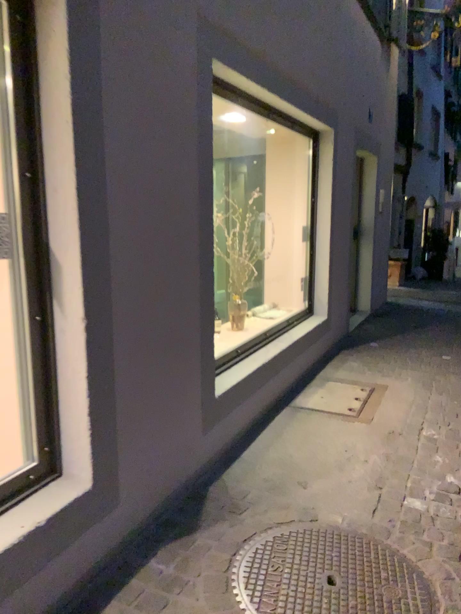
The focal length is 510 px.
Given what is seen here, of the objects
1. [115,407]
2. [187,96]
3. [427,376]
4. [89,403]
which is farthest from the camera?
[427,376]

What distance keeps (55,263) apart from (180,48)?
1098 mm

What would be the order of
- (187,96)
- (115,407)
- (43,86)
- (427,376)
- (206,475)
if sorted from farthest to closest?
(427,376) > (206,475) > (187,96) > (115,407) > (43,86)

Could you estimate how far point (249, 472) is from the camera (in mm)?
2650

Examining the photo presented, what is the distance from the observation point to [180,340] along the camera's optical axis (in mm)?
2348

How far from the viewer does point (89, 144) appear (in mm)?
1695

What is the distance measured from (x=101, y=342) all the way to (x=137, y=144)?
0.76 metres

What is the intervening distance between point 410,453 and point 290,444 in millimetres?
674

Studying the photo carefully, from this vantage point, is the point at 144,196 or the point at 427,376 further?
the point at 427,376

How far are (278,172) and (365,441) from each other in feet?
8.66

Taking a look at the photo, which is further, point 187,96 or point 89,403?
point 187,96

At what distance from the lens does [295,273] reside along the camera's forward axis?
187 inches

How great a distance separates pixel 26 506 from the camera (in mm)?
1672

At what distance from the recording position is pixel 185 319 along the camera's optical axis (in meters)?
2.38

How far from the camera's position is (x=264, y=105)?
11.1 ft

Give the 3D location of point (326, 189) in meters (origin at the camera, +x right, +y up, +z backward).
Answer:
(0.90, 1.03, -4.75)

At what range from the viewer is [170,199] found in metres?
2.19

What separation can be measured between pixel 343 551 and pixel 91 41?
6.85ft

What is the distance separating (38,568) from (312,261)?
368cm

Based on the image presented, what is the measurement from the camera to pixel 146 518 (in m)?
2.16

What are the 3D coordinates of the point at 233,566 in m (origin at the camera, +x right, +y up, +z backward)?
(0.01, -1.01, -1.94)

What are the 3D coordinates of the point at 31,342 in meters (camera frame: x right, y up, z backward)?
(-0.70, -0.15, -1.81)

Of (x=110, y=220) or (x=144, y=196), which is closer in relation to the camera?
(x=110, y=220)
